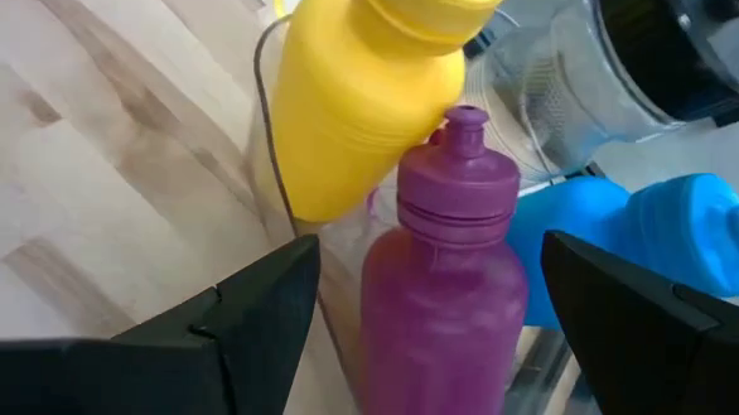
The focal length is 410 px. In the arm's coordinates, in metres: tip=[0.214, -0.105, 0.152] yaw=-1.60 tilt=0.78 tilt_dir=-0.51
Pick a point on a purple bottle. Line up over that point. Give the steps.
Purple bottle: pixel (444, 281)
Where the gripper would land: (360, 276)
Offset right in the picture ~ 0.024 m
Offset up in the picture ~ -0.003 m
Picture right, in the arm's axes = (cos(yaw), sin(yaw)) = (cos(-1.60), sin(-1.60)) = (-0.029, -1.000)
Picture up, in the arm's axes = (-sin(yaw), cos(yaw)) = (1.000, -0.029)
Move = offset right * picture right + offset up * picture up = 0.024 * (-0.029, -1.000) + (-0.003) * (1.000, -0.029) = (-0.004, -0.024) m
Target = tip + move = (0.214, -0.105) + (-0.004, -0.024) = (0.210, -0.129) m
Distance to move = sqrt((-0.004)**2 + (-0.024)**2) = 0.024 m
Lined up before moving (within 0.02 m)? 0.024 >= 0.02, so no
